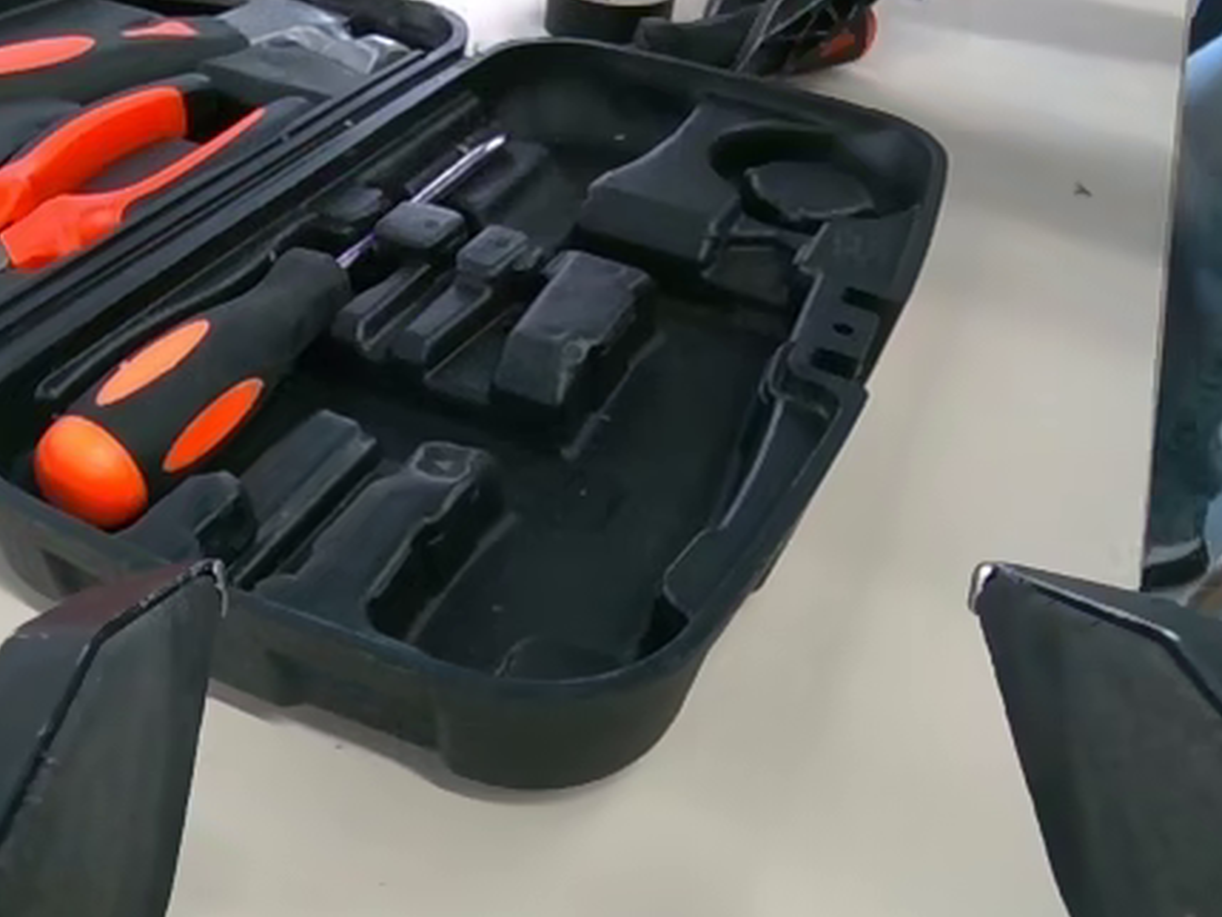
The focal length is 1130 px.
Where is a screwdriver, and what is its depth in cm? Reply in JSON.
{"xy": [175, 400], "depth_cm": 20.7}
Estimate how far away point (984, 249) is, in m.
0.314
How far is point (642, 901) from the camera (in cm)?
15.8
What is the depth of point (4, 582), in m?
0.201
